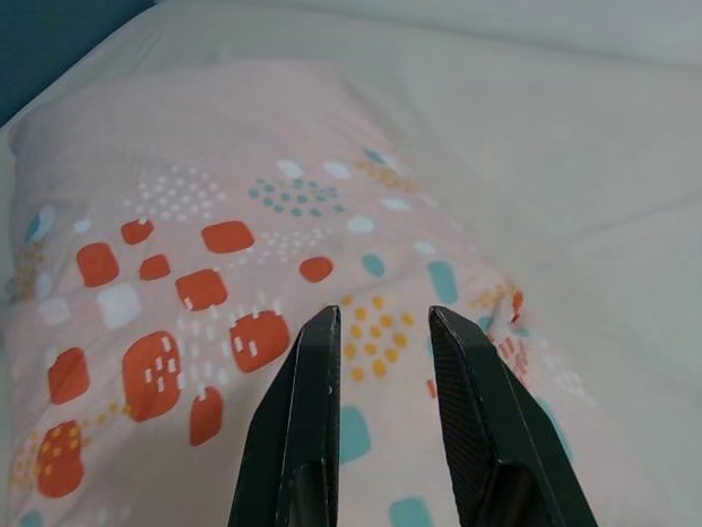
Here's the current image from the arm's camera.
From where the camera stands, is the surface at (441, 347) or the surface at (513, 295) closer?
The surface at (441, 347)
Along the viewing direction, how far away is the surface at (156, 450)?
About 22.6 centimetres
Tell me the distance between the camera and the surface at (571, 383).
About 28.1 centimetres
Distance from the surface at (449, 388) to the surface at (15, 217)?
About 39.4 centimetres
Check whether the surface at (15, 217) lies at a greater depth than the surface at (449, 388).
Yes
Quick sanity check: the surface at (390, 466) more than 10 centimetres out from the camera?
Yes
